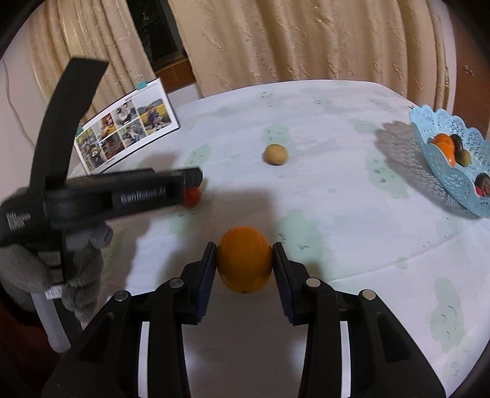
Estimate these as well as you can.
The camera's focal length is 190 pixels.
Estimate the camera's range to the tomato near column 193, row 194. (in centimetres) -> ~19.5 cm
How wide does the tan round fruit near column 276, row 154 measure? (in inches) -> ~1.1 in
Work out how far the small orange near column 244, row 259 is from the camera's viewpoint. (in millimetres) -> ~103 mm
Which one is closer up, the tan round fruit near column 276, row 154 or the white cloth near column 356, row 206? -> The white cloth
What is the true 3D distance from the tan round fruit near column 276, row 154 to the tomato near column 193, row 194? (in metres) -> ~0.102 m
